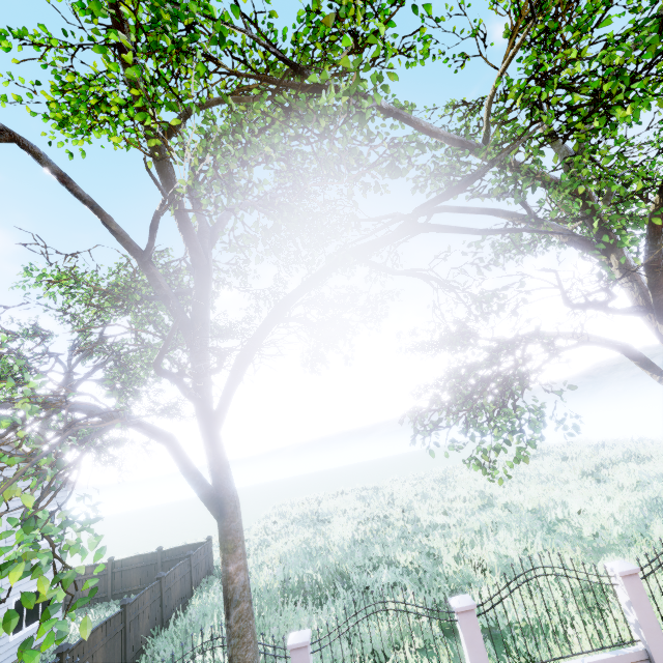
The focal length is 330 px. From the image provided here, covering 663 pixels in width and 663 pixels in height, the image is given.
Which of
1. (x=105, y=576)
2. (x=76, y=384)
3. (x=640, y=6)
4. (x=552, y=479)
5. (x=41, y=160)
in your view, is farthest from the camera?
(x=76, y=384)

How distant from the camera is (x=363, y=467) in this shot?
2453 inches

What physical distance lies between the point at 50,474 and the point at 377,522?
21.6 meters

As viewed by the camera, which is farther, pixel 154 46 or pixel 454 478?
pixel 454 478

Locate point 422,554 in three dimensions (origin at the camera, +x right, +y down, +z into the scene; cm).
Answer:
(419, 1032, 1533)

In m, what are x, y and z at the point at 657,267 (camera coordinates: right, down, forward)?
(5.51, -1.08, 5.60)

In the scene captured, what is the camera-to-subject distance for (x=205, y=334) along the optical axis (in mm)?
7523

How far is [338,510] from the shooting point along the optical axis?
28.2 m

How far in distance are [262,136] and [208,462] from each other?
247 inches

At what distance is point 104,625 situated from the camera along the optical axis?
33.2 feet

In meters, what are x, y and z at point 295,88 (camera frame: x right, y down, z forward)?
(-0.75, -5.06, 6.91)

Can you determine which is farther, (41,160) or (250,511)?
(250,511)

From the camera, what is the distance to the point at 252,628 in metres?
6.04

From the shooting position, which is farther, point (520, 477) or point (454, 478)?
point (454, 478)

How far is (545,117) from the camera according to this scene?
411 cm

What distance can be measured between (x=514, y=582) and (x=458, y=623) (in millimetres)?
6312

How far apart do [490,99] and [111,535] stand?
58.1 meters

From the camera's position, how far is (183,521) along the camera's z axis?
42.2 m

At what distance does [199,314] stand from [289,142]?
213 inches

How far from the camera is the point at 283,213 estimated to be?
5055mm

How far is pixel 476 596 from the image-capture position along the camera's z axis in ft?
34.3

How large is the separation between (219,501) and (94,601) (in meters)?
18.6

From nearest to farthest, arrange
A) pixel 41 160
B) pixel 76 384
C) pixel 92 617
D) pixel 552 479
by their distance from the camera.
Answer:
pixel 41 160
pixel 92 617
pixel 552 479
pixel 76 384
